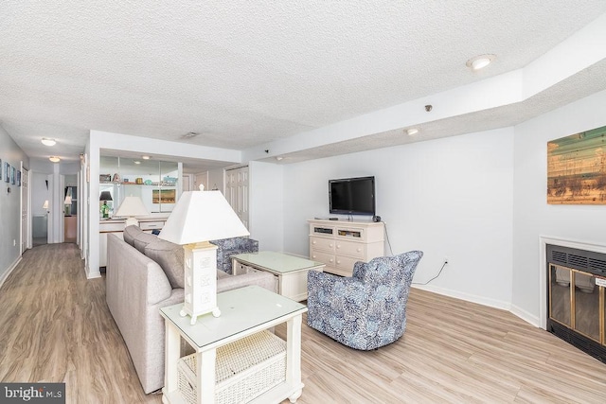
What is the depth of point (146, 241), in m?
2.482
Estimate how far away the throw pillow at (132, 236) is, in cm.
295.4
